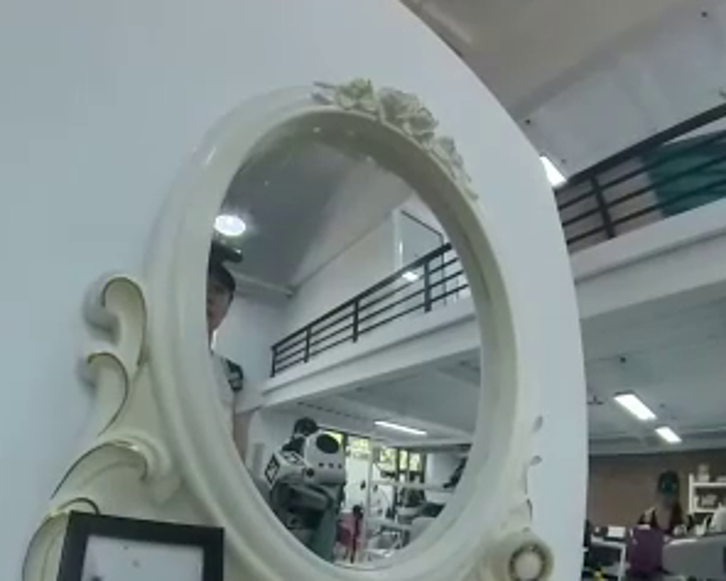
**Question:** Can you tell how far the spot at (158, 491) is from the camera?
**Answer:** Roughly 0.212 meters.

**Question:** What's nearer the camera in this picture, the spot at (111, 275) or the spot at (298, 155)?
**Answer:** The spot at (111, 275).

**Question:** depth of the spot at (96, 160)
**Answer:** Roughly 0.329 meters.

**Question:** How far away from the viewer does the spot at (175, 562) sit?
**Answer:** Roughly 0.174 meters.

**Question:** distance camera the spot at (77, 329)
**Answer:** Roughly 0.258 meters.

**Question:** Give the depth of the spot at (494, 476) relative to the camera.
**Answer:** Roughly 0.464 meters.

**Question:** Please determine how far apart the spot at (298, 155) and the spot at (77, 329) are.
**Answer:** Roughly 0.346 meters.

